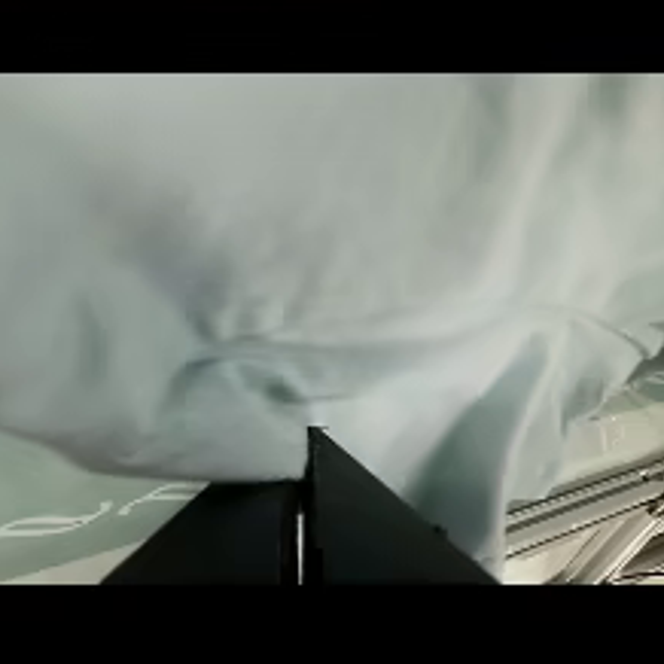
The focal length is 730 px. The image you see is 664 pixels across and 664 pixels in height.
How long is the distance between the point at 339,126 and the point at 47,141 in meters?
0.052

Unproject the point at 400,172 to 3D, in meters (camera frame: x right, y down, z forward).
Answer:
(0.014, -0.033, 0.152)

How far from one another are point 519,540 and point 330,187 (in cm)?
25.3

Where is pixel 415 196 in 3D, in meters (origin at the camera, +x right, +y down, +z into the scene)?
(0.018, -0.029, 0.160)

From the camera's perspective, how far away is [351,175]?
14.7 centimetres

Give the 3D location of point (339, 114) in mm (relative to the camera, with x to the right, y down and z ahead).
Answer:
(1, -40, 135)

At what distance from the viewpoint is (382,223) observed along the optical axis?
6.32 inches

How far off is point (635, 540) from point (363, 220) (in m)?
0.352

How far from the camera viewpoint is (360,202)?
15.3 centimetres

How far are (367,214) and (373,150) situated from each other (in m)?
0.016

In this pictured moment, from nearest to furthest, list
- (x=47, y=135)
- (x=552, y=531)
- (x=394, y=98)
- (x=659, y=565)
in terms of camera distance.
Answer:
(x=47, y=135), (x=394, y=98), (x=552, y=531), (x=659, y=565)

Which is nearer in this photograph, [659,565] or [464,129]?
[464,129]

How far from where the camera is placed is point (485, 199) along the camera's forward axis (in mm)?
169

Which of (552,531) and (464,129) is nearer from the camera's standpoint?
(464,129)

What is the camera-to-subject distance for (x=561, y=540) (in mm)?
365

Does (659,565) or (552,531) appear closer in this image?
(552,531)

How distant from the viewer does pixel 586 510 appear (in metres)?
0.355

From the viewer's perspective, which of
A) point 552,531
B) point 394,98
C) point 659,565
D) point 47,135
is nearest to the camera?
point 47,135

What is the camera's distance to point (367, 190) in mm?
151

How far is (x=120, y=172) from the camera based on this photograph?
4.79 inches

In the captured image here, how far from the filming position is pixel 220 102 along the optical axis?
12.2cm

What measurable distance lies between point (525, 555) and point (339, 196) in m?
0.271
